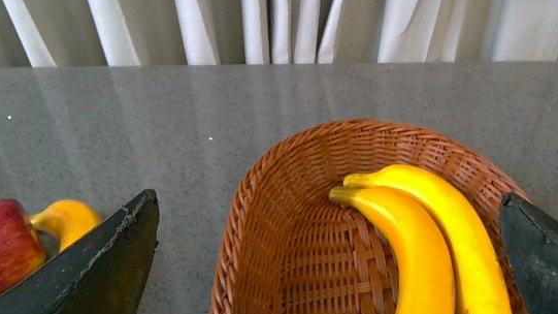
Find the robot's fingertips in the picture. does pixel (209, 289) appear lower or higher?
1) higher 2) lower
2
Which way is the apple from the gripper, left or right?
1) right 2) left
2
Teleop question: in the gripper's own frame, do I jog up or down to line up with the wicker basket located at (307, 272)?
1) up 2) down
2
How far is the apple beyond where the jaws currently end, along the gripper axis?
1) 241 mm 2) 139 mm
2
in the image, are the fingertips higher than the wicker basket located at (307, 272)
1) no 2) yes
2
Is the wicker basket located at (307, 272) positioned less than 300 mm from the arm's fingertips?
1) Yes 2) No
1
